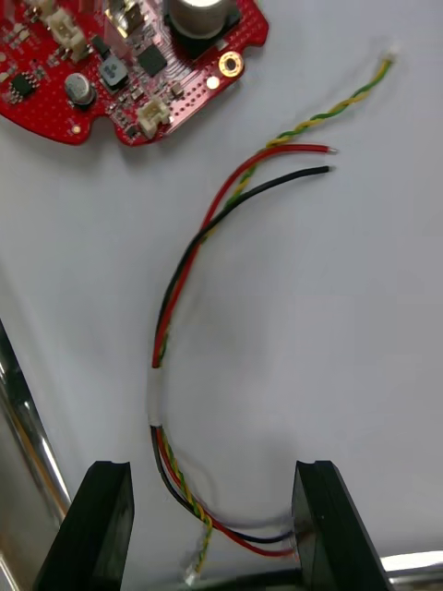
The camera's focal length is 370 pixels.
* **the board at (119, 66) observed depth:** 9.3 cm
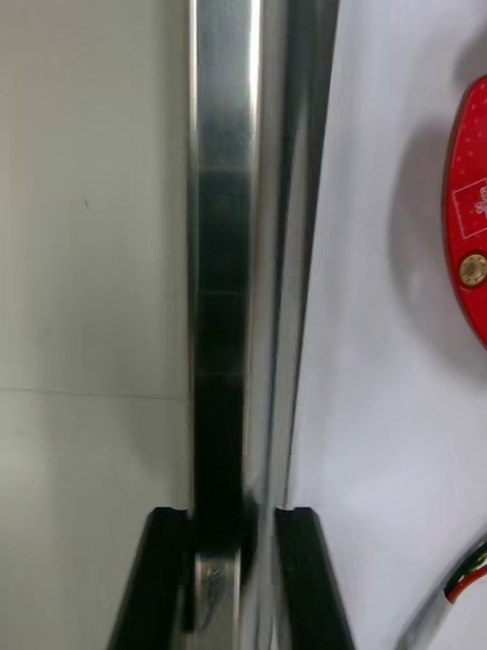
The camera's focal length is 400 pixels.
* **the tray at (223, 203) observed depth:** 7.1 cm
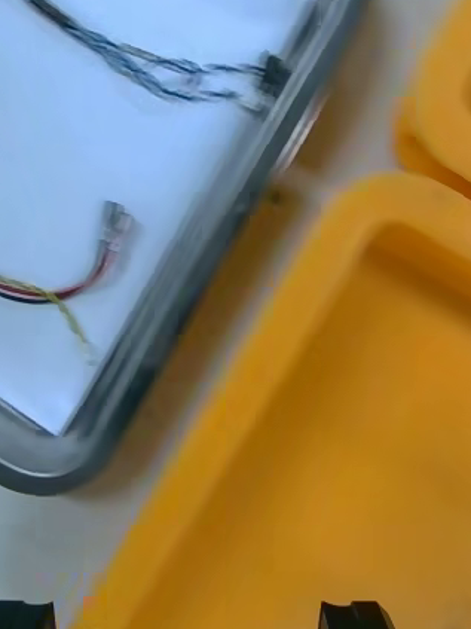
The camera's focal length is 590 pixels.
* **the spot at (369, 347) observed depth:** 25.1 cm
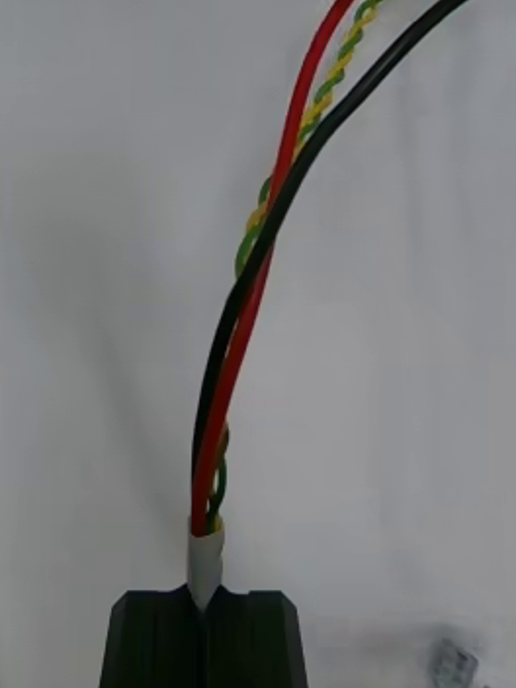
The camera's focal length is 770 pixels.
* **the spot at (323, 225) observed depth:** 13.2 cm
